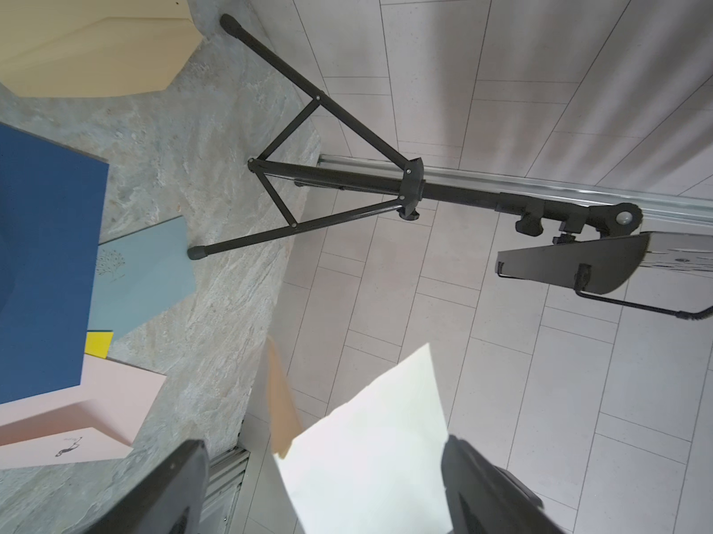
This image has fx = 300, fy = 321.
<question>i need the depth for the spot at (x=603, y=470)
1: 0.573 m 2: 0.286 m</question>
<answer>1</answer>
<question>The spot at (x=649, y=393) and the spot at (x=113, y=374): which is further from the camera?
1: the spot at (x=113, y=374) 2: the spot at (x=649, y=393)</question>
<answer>2</answer>
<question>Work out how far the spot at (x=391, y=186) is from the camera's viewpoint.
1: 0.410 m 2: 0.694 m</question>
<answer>1</answer>
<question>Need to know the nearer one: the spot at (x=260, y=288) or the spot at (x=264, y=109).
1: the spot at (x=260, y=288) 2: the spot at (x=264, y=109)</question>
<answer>2</answer>
